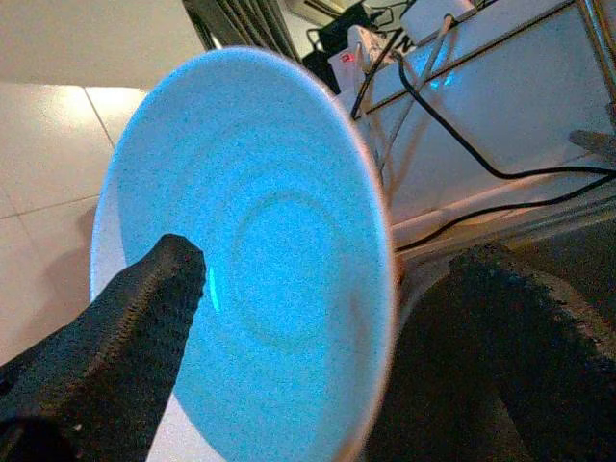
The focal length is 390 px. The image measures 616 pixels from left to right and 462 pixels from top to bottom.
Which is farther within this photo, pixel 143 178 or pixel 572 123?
pixel 572 123

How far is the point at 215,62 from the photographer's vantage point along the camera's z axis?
0.126m

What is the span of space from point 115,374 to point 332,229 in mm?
85

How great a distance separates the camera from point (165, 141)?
0.163 meters

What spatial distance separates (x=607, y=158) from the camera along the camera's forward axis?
37.2cm

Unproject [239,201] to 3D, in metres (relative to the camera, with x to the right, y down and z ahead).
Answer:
(-0.029, -0.011, 0.164)

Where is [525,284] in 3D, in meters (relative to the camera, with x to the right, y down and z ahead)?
(0.043, 0.011, 0.076)

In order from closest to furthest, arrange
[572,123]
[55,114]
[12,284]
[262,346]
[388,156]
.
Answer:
[262,346], [572,123], [388,156], [12,284], [55,114]

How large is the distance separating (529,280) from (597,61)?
0.412 meters

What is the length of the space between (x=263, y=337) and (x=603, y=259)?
14.20 inches

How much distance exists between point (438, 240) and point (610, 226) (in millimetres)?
186

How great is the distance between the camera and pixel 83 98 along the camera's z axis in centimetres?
94.5

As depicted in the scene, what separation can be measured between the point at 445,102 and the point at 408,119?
50 millimetres

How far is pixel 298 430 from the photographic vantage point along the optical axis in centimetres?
12.4

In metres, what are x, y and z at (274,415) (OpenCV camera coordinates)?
(-0.011, 0.066, 0.136)

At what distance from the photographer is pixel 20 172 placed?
82.1 centimetres

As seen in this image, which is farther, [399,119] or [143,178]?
[399,119]

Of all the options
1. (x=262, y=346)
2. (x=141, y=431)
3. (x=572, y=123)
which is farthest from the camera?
(x=572, y=123)

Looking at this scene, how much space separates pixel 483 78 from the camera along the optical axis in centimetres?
44.9

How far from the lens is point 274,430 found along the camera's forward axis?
133 millimetres

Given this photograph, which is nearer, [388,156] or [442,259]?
[442,259]

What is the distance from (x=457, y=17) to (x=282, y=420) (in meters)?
0.442

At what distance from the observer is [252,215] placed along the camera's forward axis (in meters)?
0.161
